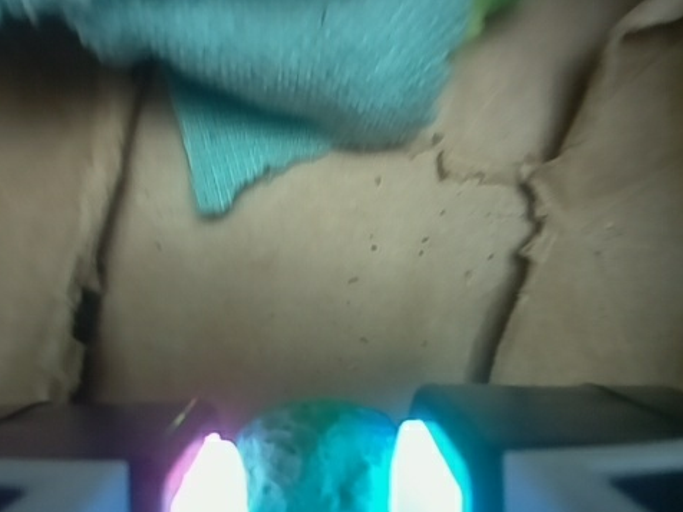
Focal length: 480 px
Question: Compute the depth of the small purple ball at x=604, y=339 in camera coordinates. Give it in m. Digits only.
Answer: no small purple ball visible

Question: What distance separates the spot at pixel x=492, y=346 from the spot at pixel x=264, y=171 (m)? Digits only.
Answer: 0.074

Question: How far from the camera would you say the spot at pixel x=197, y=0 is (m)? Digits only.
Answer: 0.072

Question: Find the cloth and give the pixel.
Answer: x=290, y=30

